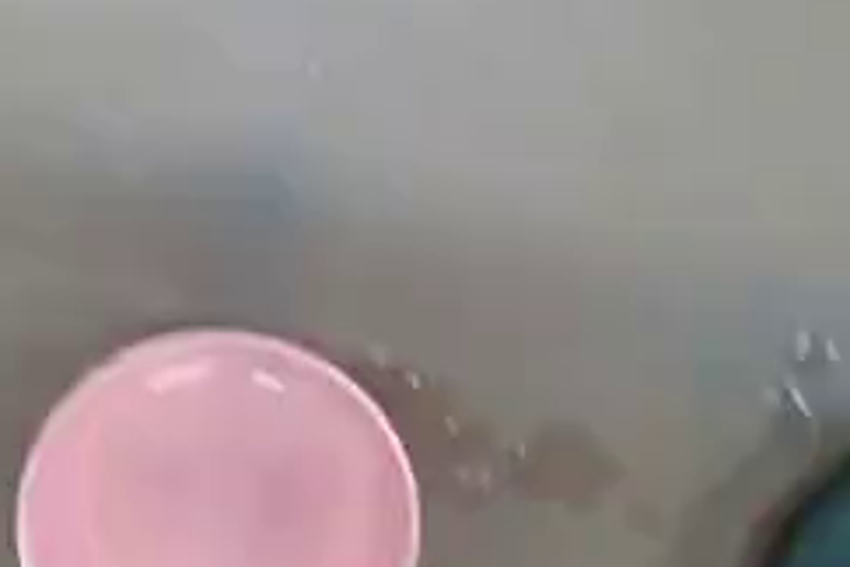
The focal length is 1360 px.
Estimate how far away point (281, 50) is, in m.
0.476
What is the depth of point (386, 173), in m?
0.485
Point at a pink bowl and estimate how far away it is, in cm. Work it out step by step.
Position in the image: (218, 488)
Endpoints: (19, 525), (418, 525)
Span in the image = 418 - 19 = 399 px
Physical span ≈ 13.6 cm
Distance from the camera = focal length × physical span / span in the image = 1360 × 13.6 / 399 = 46.4 cm
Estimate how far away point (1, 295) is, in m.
0.489
